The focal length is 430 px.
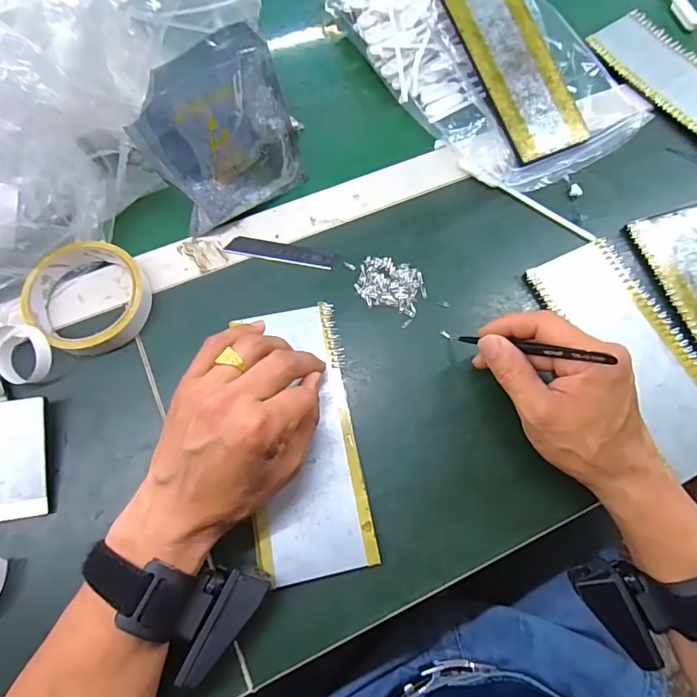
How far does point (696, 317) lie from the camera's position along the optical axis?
0.36 m

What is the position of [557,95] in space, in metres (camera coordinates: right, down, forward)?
(0.206, -0.249, 0.424)

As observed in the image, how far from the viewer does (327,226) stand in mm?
391

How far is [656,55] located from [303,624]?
633mm

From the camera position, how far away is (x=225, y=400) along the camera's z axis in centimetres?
24.4

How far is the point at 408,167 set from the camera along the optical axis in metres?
0.41

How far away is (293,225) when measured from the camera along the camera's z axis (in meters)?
0.39

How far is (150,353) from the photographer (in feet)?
1.15

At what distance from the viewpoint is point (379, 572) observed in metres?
0.30

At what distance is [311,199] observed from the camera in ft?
1.31

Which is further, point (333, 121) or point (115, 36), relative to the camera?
point (333, 121)

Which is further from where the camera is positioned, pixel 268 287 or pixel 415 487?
pixel 268 287

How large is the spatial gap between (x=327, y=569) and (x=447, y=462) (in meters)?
0.12

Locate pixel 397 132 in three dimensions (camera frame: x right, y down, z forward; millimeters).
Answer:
(49, -217, 432)

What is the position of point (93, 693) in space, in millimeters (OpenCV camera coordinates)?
(-135, 183, 228)

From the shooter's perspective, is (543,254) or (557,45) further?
(557,45)

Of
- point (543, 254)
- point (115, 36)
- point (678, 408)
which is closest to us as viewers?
point (115, 36)

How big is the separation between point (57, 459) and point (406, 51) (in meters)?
0.48

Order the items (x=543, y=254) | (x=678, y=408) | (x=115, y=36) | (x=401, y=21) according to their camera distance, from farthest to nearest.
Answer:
(x=401, y=21)
(x=543, y=254)
(x=678, y=408)
(x=115, y=36)

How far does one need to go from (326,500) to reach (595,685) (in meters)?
0.32

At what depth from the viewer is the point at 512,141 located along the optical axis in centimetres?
41.4

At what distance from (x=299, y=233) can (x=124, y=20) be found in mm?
183

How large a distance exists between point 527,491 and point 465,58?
409 mm
